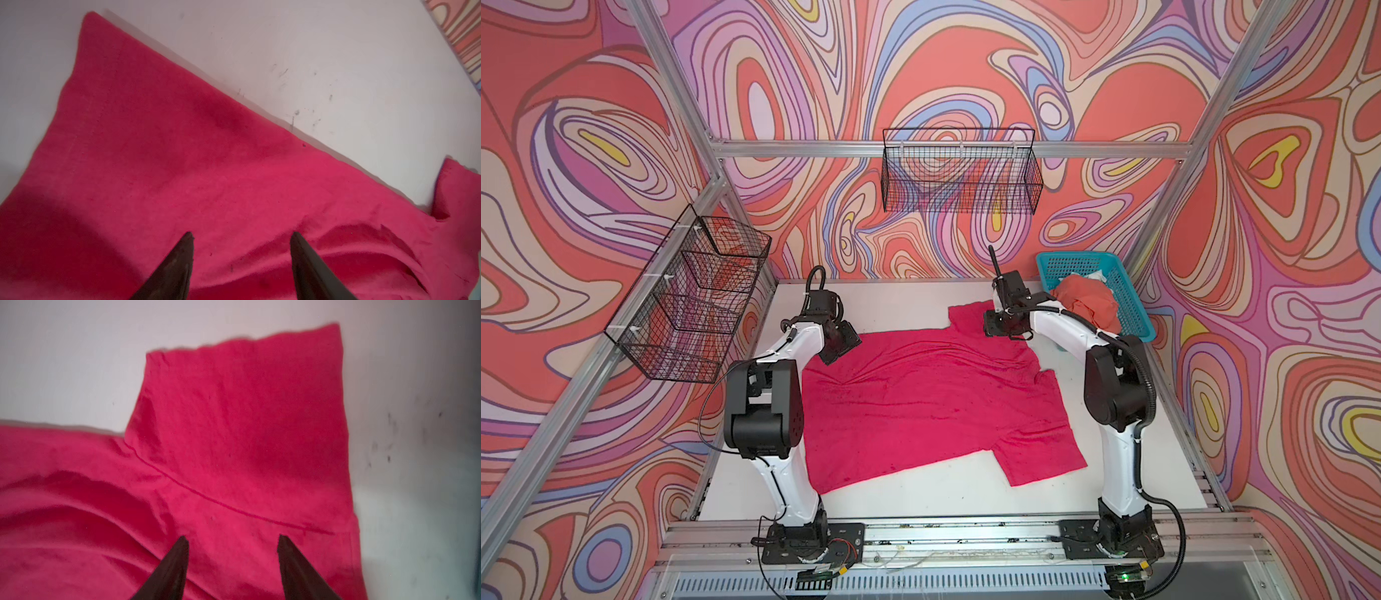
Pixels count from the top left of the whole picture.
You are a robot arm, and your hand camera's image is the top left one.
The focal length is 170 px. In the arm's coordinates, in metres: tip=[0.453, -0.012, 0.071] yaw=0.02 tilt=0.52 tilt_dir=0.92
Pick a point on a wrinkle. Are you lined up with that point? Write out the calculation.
Wrinkle: pixel (351, 234)
Where the gripper would land: (218, 207)
Offset right in the image ≈ 0.158 m
Offset up in the image ≈ -0.052 m
Image right, in the arm's axes = (cos(yaw), sin(yaw)) = (cos(0.02), sin(0.02)) = (1.000, 0.020)
Image up, in the arm's axes = (-sin(yaw), cos(yaw)) = (-0.020, 1.000)
Move = offset right × image right + offset up × image up = 0.158 × (1.000, 0.020) + (-0.052) × (-0.020, 1.000) = (0.159, -0.049) m
Goal = tip + move = (0.453, -0.012) + (0.159, -0.049) = (0.612, -0.061) m
Length of the move = √(0.159² + (-0.049)²) = 0.166 m
Lined up (within 0.02 m)? 0.166 ≥ 0.02, so no
